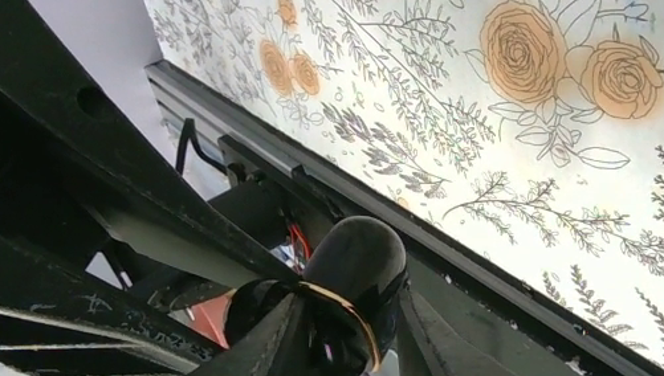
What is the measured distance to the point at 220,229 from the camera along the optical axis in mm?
155

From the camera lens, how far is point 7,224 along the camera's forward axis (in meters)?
0.16

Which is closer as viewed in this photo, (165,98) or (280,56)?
(280,56)

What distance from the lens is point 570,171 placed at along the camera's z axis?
0.22 metres

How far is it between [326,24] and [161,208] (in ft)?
0.66

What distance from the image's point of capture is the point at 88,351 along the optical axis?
0.17 meters

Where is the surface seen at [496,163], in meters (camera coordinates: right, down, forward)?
(0.073, -0.011, 0.253)

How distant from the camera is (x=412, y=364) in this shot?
0.11 metres

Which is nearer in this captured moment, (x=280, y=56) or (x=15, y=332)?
(x=15, y=332)

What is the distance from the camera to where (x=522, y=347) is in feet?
0.97

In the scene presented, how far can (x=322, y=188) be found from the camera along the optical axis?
41.6 cm

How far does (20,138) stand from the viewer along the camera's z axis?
0.489ft

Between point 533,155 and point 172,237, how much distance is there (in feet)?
0.48

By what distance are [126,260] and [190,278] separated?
0.154 feet

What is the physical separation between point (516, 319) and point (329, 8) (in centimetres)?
19.2

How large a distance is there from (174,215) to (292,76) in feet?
0.81

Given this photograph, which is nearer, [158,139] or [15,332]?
[15,332]

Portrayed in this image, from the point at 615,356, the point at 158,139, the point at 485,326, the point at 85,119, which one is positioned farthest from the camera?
the point at 158,139

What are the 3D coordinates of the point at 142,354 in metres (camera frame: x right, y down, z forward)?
(-0.053, 0.047, 0.159)

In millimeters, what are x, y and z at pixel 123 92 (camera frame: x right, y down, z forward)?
(-251, -115, 712)

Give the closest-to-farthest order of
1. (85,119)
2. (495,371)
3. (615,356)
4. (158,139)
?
1. (495,371)
2. (85,119)
3. (615,356)
4. (158,139)

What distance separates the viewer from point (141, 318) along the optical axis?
139 mm

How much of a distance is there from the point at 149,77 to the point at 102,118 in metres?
0.60
